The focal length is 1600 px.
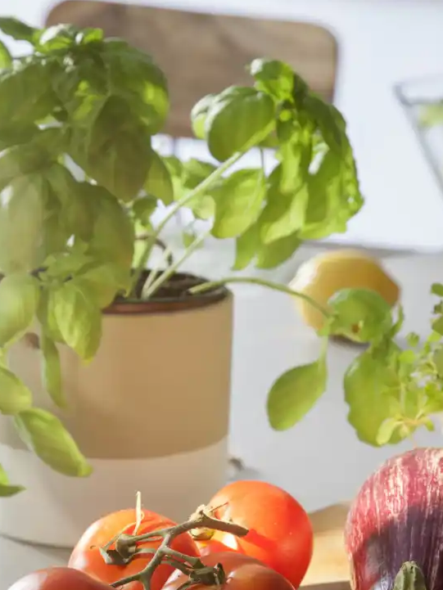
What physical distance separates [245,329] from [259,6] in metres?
2.53

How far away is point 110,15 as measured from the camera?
9.57ft

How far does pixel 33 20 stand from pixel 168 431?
12.5ft

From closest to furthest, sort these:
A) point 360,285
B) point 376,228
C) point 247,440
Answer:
point 247,440 < point 360,285 < point 376,228

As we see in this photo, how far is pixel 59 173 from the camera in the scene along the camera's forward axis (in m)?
0.91

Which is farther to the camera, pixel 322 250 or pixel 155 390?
pixel 322 250

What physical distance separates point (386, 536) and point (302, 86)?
1.04ft

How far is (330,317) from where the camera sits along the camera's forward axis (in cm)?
102

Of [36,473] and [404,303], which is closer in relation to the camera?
[36,473]

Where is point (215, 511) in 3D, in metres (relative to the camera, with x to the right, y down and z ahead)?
(0.00, 0.12, 0.89)

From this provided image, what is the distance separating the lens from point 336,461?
1.25m

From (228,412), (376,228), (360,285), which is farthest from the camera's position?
(376,228)

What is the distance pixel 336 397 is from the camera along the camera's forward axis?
4.70 feet

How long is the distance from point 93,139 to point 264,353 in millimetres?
672

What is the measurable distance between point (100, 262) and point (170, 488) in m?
0.18

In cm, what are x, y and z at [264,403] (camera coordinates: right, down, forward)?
(4, 9, 139)

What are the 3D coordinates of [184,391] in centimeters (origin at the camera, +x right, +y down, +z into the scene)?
(-2, 6, 100)

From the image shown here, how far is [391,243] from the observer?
3.95 metres

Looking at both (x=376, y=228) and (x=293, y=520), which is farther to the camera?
(x=376, y=228)

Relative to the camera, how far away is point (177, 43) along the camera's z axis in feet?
9.29

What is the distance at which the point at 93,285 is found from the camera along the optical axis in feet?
2.97

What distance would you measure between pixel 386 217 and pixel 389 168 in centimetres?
13

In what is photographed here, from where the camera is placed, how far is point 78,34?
976 mm
